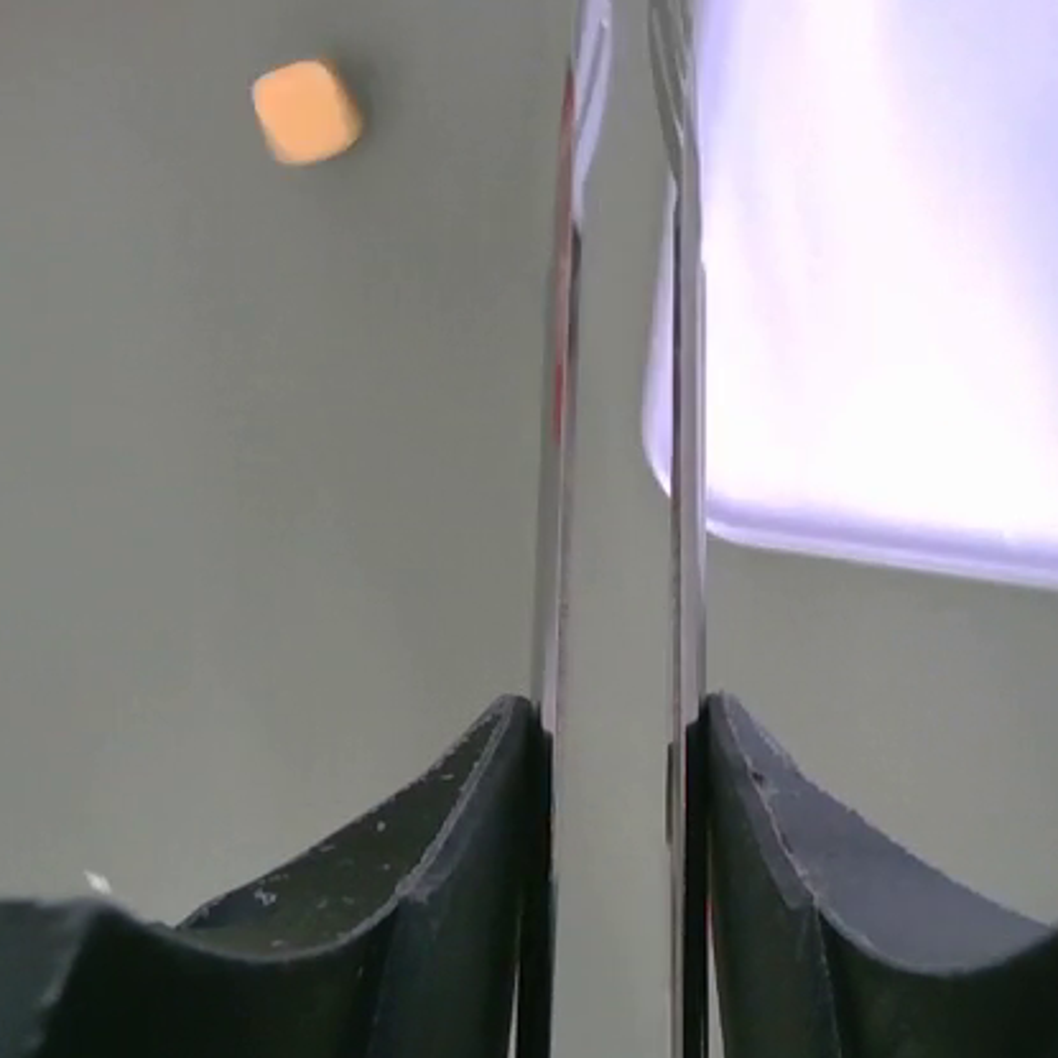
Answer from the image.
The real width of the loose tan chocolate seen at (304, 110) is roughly 3cm.
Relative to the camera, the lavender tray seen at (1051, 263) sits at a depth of 31cm.
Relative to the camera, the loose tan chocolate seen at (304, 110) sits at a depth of 30cm.
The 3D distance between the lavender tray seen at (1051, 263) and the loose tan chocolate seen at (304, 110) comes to 23cm.
